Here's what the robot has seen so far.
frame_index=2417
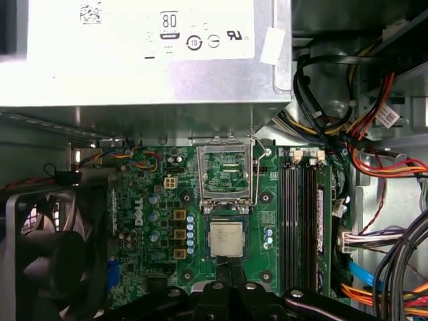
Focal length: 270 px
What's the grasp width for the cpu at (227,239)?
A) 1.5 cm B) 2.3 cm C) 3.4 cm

C) 3.4 cm

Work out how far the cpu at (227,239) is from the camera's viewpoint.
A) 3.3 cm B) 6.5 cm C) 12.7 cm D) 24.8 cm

D) 24.8 cm

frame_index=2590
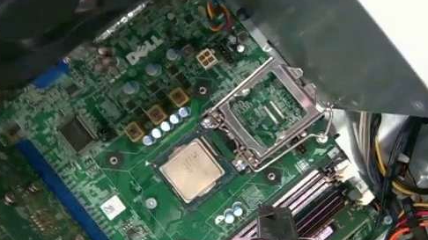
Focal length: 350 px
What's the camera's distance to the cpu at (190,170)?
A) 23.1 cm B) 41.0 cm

A) 23.1 cm

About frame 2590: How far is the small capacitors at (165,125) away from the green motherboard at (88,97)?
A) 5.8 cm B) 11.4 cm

A) 5.8 cm

